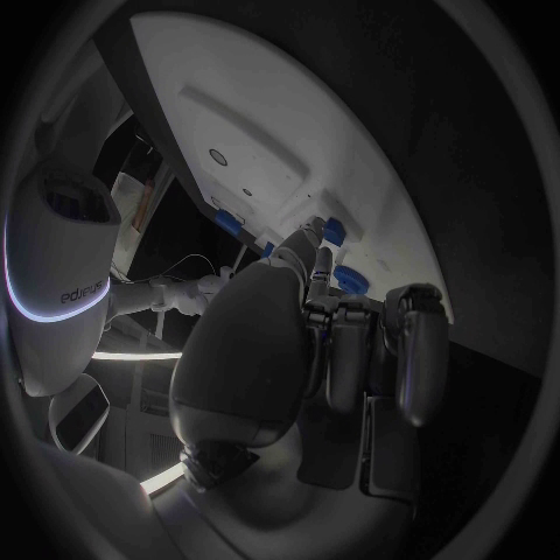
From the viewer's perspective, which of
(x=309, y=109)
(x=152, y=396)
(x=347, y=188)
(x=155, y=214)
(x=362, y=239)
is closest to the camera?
(x=309, y=109)

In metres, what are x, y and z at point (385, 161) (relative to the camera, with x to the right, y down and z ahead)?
(0.058, -0.053, 0.067)

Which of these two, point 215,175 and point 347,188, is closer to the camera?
point 347,188

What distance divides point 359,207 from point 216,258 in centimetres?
131.8

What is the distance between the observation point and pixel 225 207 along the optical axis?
242mm

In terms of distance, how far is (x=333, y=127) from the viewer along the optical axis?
0.217 feet

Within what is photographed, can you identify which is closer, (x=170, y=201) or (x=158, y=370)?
(x=170, y=201)

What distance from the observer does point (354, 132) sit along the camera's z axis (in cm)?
6.2

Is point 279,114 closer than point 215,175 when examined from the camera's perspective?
Yes

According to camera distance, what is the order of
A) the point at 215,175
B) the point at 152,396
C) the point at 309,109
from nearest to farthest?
the point at 309,109
the point at 215,175
the point at 152,396

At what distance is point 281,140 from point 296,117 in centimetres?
2.4

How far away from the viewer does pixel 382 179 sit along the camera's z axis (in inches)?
2.93

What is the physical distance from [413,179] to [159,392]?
2.747 m

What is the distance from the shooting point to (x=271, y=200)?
16.3 centimetres

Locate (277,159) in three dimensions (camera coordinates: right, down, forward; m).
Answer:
(-0.004, -0.069, 0.100)

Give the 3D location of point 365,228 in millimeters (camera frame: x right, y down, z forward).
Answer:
(72, -37, 122)

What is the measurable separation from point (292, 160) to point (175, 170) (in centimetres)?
36.3

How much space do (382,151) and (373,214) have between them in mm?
42

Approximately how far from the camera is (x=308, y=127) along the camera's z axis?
7.4 cm

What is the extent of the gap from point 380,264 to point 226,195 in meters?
0.231

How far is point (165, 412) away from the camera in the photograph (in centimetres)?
149.2

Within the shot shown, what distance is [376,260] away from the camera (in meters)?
0.155

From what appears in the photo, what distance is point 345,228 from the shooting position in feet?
0.413
